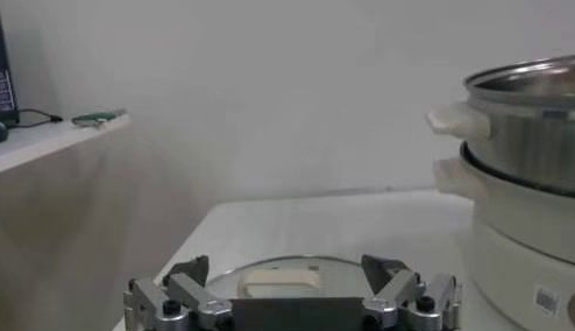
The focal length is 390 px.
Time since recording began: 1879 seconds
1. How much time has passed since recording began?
1879 seconds
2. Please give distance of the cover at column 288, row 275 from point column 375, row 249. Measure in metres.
Around 0.193 meters.
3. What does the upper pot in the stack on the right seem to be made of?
Shiny metal, likely stainless steel
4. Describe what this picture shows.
A gripper's two jaws are at the bottom of the view near a round glass lid with a pale handle on a white table, with a stacked cooking pot on the right and a white shelf or desk edge on the left.
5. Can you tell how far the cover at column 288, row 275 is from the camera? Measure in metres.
0.380 meters from the camera.
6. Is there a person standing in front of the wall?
No, nobody is there.
